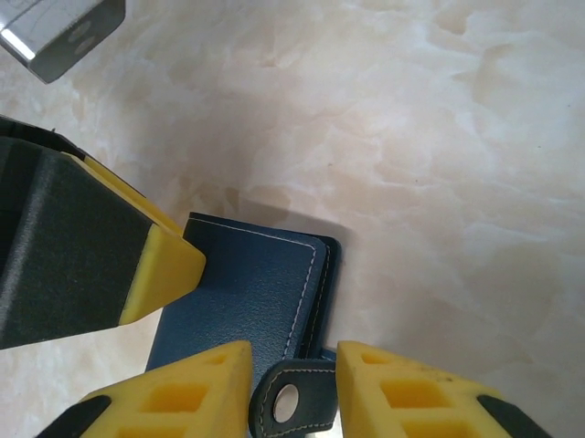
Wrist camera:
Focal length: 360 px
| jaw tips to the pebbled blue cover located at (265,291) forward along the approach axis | 4 centimetres |
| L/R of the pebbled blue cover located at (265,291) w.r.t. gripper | left |
